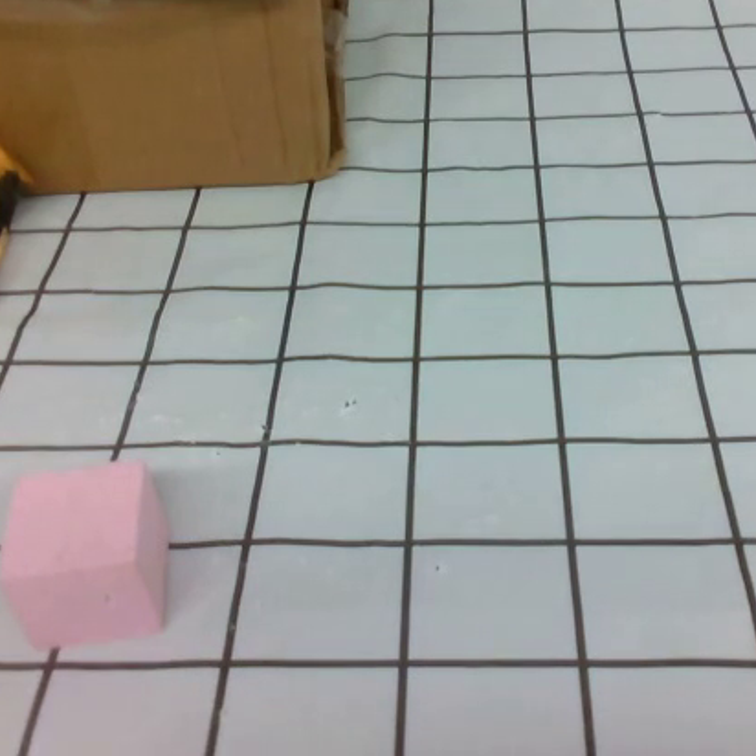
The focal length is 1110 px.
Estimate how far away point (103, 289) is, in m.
0.451
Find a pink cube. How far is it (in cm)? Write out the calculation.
Location: (87, 544)
Endpoints: (73, 472), (96, 641)
Span in pixels = sqrt((96 - 73)**2 + (641 - 472)**2) = 171 px
True span ~ 5.0 cm
Distance = focal length * true span / span in pixels = 1110 * 5.0 / 171 = 32.5 cm
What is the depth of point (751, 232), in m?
0.481
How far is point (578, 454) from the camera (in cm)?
38.8
